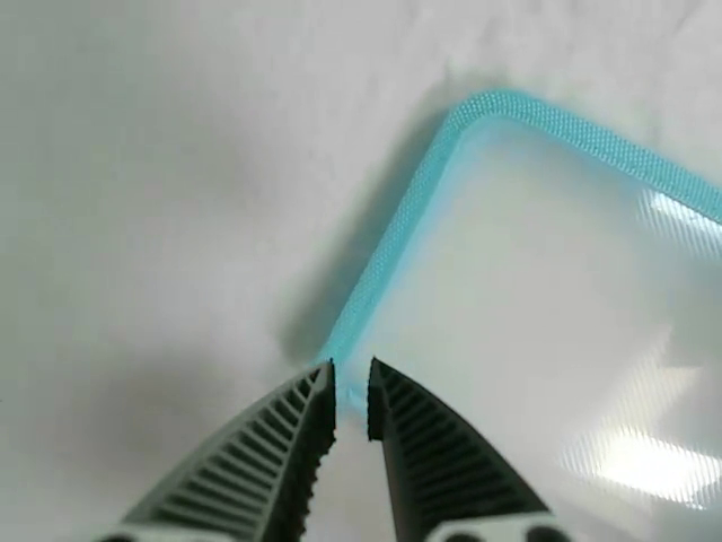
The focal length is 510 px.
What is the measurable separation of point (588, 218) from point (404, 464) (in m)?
0.125

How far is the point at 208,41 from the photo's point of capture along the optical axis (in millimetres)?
175

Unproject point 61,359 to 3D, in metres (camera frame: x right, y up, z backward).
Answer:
(-0.116, -0.033, -0.198)

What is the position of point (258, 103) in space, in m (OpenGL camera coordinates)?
(-0.036, 0.059, -0.178)

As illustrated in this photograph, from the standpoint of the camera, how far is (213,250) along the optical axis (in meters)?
0.188

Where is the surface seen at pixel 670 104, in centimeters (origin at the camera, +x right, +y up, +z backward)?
(10.5, 5.7, -17.3)

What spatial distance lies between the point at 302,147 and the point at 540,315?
4.19 inches

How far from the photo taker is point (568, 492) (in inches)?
7.97

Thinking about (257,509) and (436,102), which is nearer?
(257,509)

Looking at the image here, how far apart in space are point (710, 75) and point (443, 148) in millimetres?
92

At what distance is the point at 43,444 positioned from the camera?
0.205m

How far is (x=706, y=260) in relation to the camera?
0.183m

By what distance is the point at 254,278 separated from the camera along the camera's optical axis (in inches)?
7.47

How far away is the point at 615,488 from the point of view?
201 mm

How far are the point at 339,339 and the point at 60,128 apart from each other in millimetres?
125

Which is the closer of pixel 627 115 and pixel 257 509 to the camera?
pixel 257 509

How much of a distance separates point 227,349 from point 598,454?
0.149m

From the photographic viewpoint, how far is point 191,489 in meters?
0.087

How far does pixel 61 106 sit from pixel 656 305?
0.225 m

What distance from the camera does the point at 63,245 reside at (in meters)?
0.189

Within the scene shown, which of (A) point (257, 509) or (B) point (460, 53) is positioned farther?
(B) point (460, 53)
